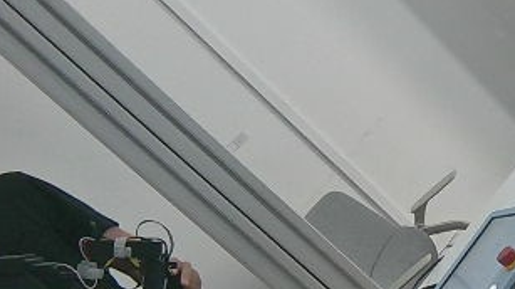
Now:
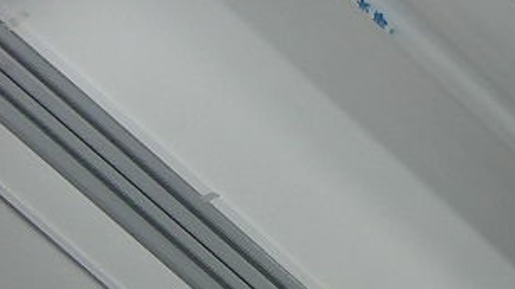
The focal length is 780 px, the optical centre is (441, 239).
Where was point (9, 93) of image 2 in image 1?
out of view
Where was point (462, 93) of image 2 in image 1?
out of view
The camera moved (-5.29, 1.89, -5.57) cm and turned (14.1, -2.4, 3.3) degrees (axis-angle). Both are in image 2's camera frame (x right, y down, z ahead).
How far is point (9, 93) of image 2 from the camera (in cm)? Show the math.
In image 1: out of view, so can't triangulate
Estimated depth ~ 65.8 cm
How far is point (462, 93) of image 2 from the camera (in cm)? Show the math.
In image 1: out of view, so can't triangulate
Estimated depth ~ 267.1 cm
